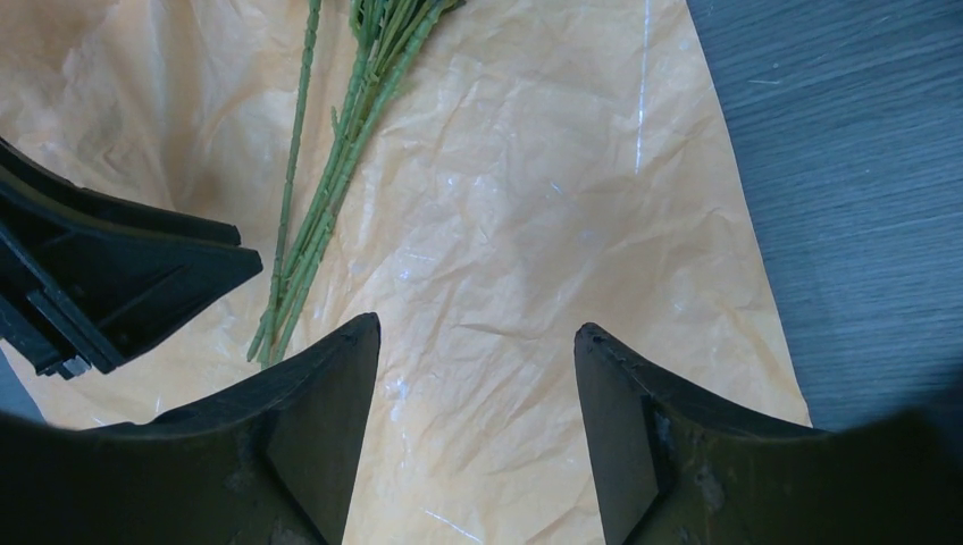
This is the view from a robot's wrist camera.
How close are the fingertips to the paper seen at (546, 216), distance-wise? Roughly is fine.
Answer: approx 12cm
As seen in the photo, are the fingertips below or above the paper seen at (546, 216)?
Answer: below
